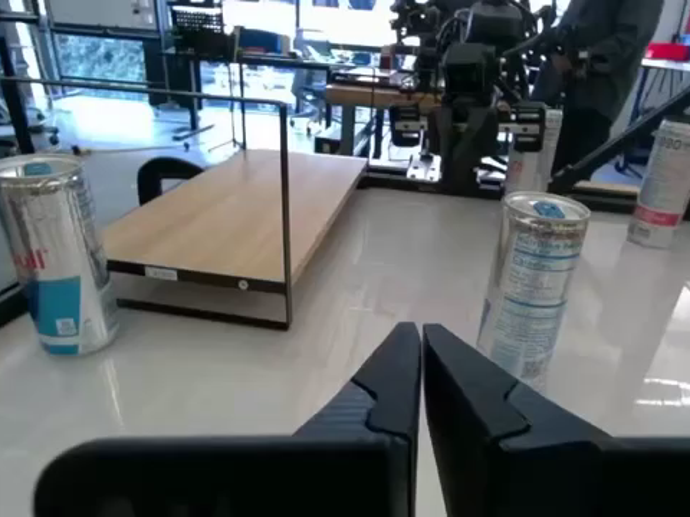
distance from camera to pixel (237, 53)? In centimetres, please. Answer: 305 cm
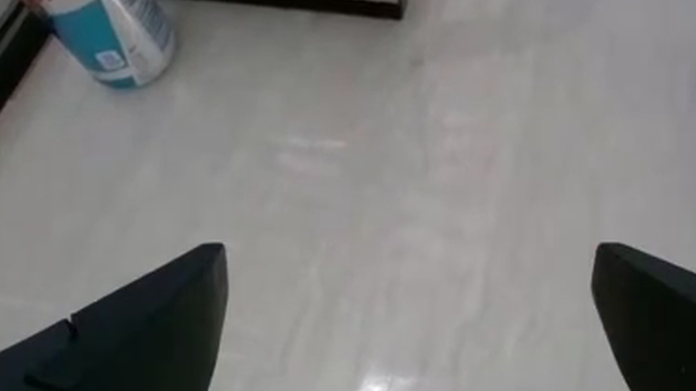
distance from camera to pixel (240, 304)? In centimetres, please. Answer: 28 cm
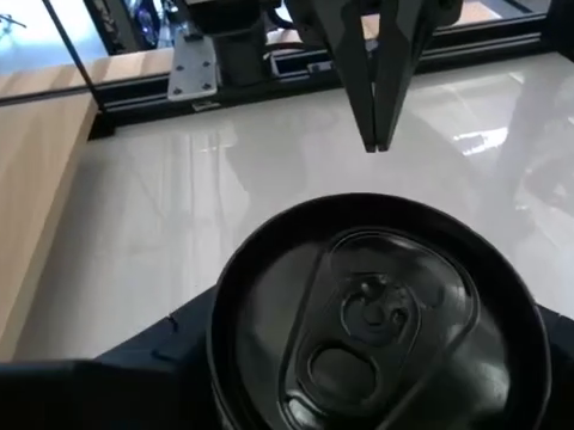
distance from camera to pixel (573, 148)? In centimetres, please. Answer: 32 cm
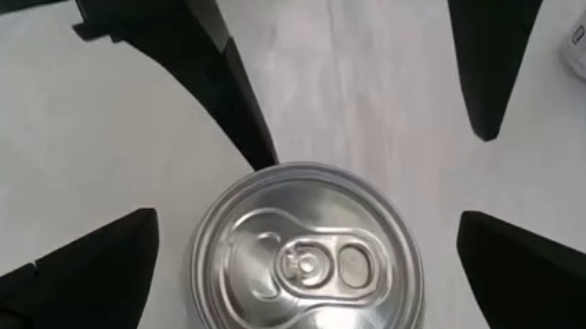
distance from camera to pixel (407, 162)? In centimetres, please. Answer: 27 cm
